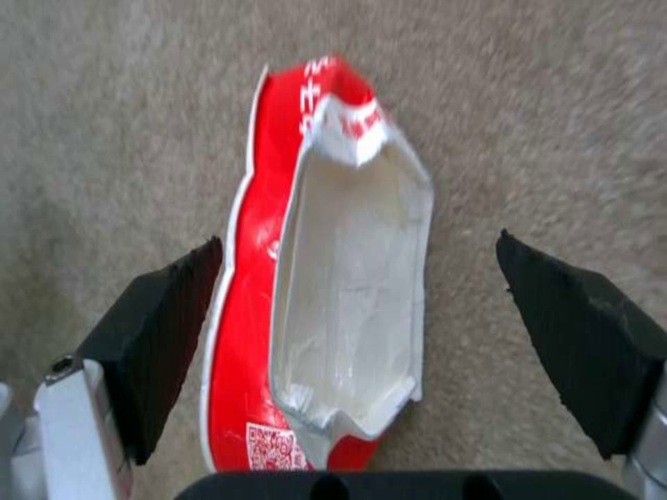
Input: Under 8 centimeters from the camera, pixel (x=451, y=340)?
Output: no
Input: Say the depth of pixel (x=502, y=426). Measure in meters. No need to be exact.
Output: About 0.14 meters.
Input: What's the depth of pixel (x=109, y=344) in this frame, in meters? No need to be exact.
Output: That's 0.07 meters.
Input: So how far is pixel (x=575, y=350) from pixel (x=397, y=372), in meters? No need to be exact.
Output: Looks like 0.07 meters.
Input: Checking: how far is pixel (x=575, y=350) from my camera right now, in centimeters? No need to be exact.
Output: 9 centimeters.
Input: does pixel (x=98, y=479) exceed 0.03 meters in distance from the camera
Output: yes
